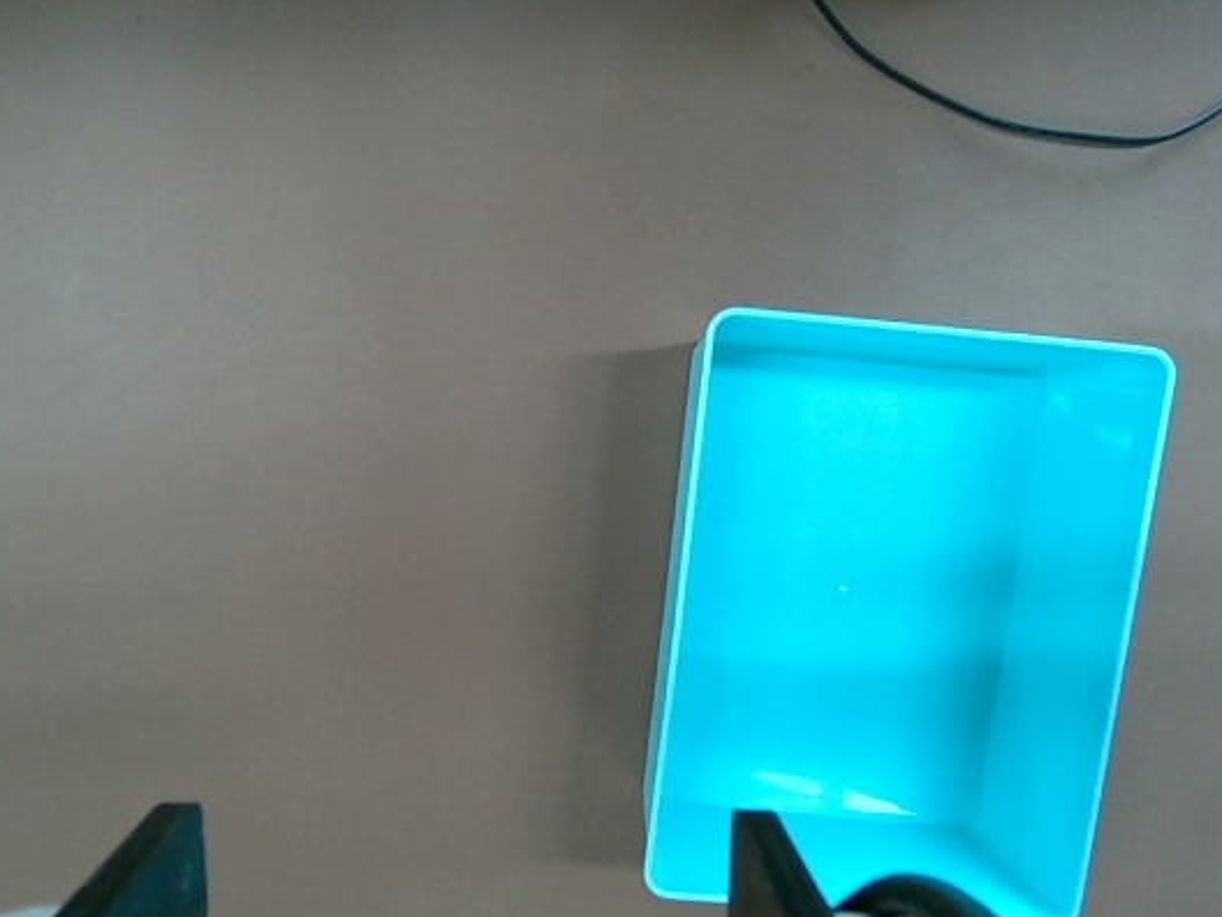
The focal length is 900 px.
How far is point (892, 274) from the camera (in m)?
0.541
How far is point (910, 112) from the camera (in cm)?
52.9
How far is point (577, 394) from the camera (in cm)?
55.2
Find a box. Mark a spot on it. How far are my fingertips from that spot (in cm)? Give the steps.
Where the fingertips would meet: at (474, 827), depth ≈ 16.4 cm
Box: at (896, 614), depth ≈ 56.7 cm
Forward = object depth - fingertip depth = 56.7 - 16.4 = 40.3 cm
Right of the fingertips ≈ 24.2 cm
Down from the fingertips ≈ 1.2 cm
Straight-line distance = √(forward² + right² + down²) = √(40.3² + 24.2² + 1.2²) = 47.0 cm
